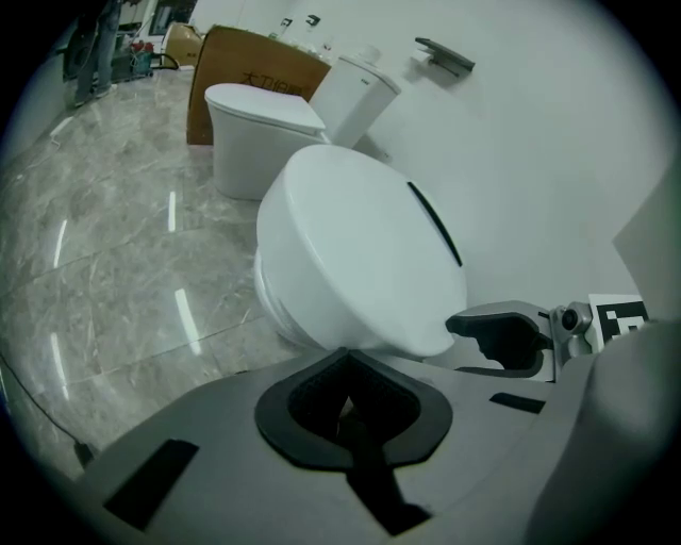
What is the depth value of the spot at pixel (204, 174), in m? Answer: approximately 0.562 metres
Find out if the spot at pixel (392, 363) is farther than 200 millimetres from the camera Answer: no
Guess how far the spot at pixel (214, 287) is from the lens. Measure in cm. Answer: approximately 45.1 centimetres
